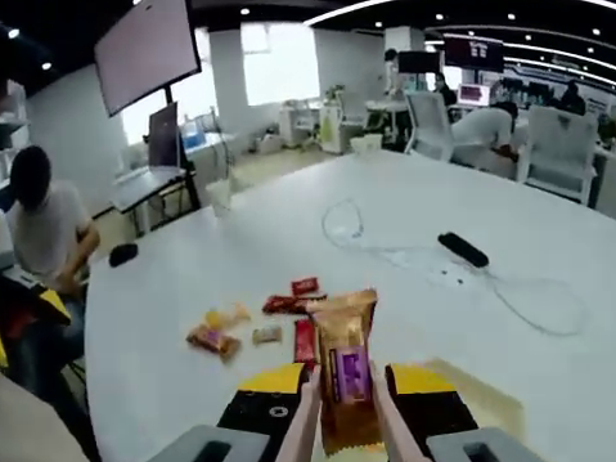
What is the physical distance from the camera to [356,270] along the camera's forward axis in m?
0.453

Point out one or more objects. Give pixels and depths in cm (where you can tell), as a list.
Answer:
- white cable [522,294]
- container [488,404]: 19.2 cm
- seated person [41,229]
- black remote [461,251]: 42.6 cm

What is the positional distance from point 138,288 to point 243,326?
0.298 m

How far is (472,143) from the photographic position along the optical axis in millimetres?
1574

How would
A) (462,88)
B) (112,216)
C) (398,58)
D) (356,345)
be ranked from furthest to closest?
(112,216) → (398,58) → (462,88) → (356,345)

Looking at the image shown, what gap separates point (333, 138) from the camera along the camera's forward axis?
13.045 feet

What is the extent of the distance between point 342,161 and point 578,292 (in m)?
0.909

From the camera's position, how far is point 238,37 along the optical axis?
4082 millimetres

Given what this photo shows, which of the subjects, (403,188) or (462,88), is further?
(462,88)

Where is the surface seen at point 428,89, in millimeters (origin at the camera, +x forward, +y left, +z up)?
(3266, -1662, 2071)

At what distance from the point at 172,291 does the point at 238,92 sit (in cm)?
494.4

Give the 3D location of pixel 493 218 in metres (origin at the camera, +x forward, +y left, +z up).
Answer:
(0.534, -0.431, 0.034)

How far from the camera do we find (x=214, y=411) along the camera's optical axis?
0.260m

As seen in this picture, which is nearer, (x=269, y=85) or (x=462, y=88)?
(x=462, y=88)

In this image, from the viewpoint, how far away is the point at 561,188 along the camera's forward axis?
109.9 cm

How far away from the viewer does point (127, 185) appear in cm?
93.5

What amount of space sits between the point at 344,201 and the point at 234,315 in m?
0.430

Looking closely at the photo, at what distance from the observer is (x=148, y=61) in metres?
0.644
